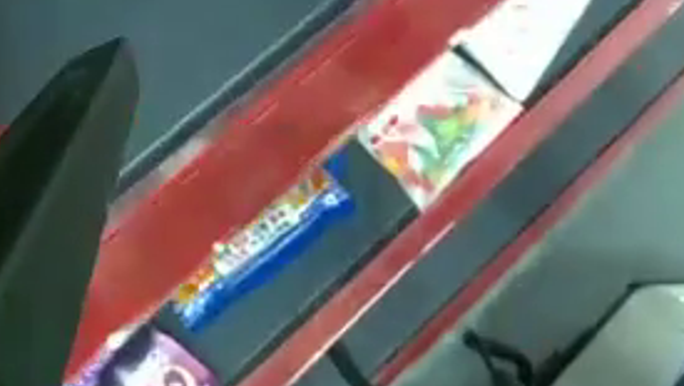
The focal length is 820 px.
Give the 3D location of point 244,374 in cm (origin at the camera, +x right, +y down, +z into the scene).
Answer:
(-7.3, 13.9, 64.9)

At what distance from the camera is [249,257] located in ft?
2.12

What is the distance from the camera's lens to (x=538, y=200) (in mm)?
1082

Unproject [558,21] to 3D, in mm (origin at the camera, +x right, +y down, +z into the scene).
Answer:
(191, -150, 686)

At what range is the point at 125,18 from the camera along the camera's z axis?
27.2 centimetres

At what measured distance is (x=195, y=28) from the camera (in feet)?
0.88

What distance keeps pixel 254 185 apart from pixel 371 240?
0.40m

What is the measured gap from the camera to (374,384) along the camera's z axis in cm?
104.3

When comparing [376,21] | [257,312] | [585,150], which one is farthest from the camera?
[585,150]

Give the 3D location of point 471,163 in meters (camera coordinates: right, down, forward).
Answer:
(0.109, -0.025, 0.664)

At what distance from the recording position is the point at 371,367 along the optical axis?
41.27 inches

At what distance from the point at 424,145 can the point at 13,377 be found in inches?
23.02

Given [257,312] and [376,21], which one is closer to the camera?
[376,21]

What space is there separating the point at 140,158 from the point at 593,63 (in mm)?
542

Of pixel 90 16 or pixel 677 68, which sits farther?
pixel 677 68

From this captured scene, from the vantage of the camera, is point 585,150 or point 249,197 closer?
point 249,197

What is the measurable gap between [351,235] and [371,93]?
39.1cm

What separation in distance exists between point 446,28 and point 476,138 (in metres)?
0.39

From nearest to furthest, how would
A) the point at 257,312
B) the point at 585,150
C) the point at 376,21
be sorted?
the point at 376,21, the point at 257,312, the point at 585,150

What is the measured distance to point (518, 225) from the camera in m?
1.08

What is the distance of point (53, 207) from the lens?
95mm

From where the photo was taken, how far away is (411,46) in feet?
0.91

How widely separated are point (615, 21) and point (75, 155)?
67.4cm
